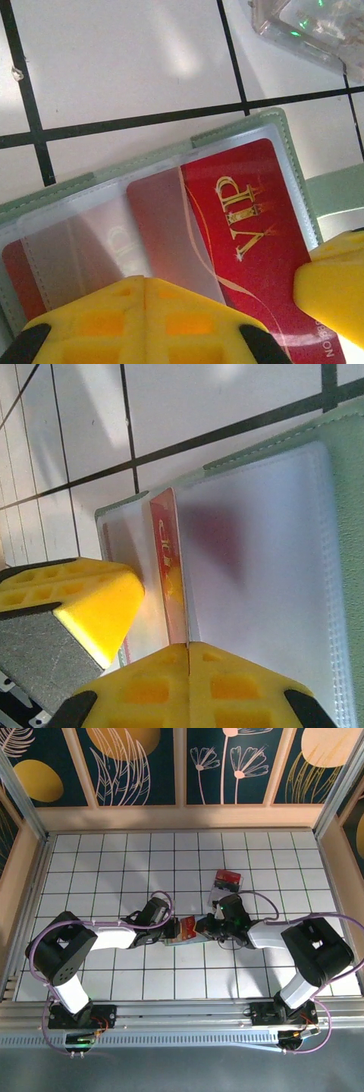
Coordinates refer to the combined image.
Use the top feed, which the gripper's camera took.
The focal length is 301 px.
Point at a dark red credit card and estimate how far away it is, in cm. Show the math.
Position in the image: (252, 227)
Opposite edges: (218, 279), (307, 250)
Span in the image = √((307 − 218)² + (279 − 250)²) = 94 px
Physical span ≈ 3.4 cm
Distance = focal length × physical span / span in the image = 301 × 3.4 / 94 = 10.9 cm
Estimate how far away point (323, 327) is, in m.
0.11
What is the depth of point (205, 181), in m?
0.10
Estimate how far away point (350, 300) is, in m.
0.09
